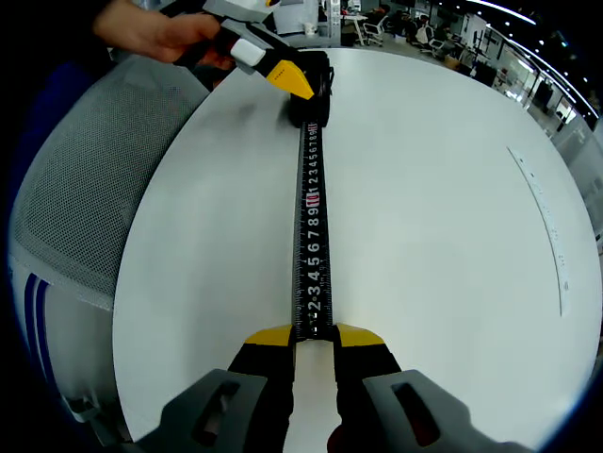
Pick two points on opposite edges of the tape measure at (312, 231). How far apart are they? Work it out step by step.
Physical size: about 2.3 cm
Edge pixels: (295, 231), (327, 231)
Apparent size = 327 - 295 = 32 px
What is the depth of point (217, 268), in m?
0.153
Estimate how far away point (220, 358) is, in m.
0.122
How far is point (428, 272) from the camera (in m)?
0.139
